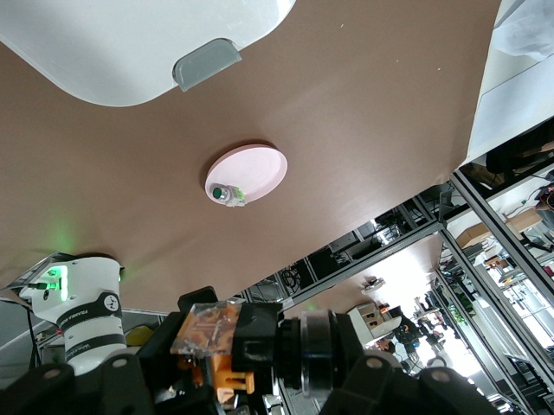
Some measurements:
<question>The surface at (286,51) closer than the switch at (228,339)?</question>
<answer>No</answer>
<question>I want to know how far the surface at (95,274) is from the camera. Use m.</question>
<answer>0.735 m</answer>
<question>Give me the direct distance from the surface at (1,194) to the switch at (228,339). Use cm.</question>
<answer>57.9 cm</answer>
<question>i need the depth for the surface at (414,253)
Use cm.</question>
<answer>201.4 cm</answer>
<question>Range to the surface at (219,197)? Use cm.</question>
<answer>71.1 cm</answer>
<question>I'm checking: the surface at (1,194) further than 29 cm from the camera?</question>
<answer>Yes</answer>
